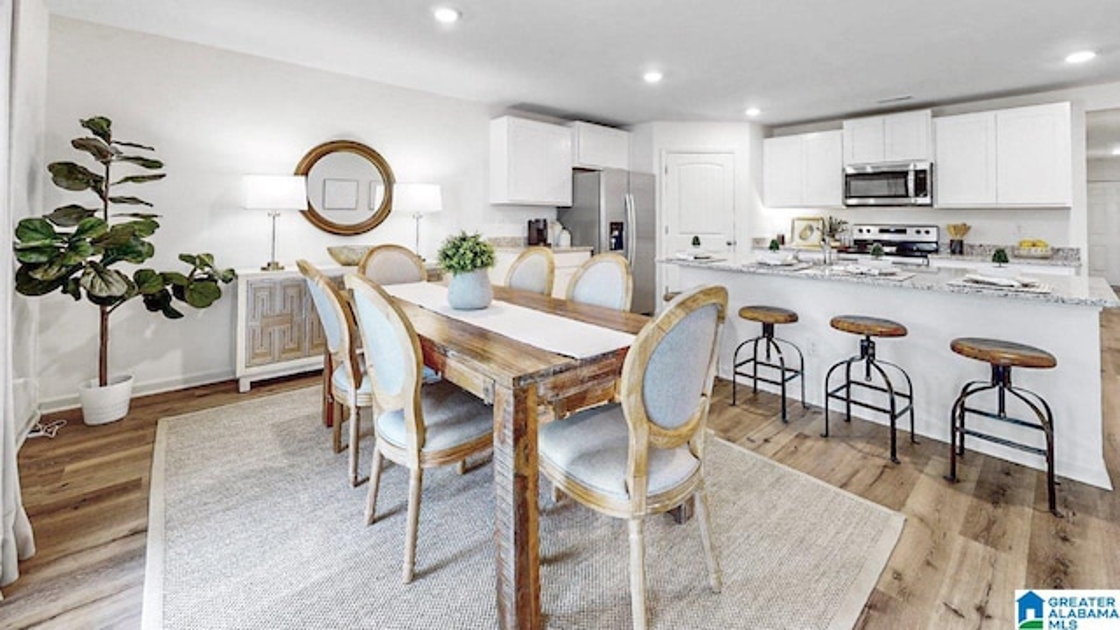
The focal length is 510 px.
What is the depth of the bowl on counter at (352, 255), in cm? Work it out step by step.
Endpoints: (326, 249), (370, 249)
Actual size ~ 35.1 cm
Size in pixels = 370 - 326 = 44 px
Depth = focal length * actual size / size in pixels = 510 * 35.1 / 44 = 406.8 cm
